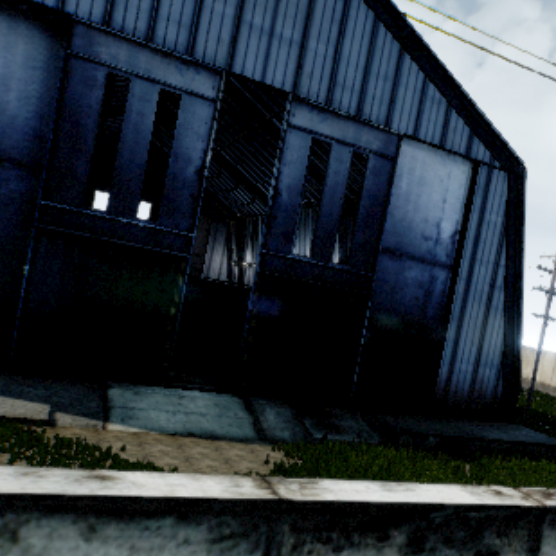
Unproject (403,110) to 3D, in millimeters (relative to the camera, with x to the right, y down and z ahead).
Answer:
(4912, -6326, 21996)

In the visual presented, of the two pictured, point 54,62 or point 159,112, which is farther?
point 159,112

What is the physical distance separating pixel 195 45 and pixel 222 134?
1026 inches

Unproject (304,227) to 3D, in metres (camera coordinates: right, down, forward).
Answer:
(2.43, -3.96, 46.77)

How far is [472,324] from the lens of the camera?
926 inches

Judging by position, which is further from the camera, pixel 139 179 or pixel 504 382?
pixel 504 382

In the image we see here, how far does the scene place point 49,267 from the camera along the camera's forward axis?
18079 millimetres

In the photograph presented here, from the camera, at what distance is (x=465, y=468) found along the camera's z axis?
1628 cm

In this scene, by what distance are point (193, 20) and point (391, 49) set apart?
7305 mm

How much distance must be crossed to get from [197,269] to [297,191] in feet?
155

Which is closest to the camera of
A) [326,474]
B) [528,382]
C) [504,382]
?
[326,474]

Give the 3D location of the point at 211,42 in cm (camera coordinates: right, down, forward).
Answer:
(-202, -759, 1954)

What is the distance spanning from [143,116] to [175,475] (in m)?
18.1

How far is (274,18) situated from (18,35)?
788cm

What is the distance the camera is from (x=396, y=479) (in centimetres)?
1456

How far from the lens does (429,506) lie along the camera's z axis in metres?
2.11

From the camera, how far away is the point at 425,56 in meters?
22.1

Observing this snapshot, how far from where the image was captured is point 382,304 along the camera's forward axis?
2206 cm

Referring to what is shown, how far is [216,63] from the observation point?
1962 centimetres

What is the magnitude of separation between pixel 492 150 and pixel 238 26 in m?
11.2

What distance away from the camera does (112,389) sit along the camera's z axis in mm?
17660

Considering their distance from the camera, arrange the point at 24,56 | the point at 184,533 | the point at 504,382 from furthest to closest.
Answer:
the point at 504,382 > the point at 24,56 > the point at 184,533

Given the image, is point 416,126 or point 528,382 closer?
point 416,126
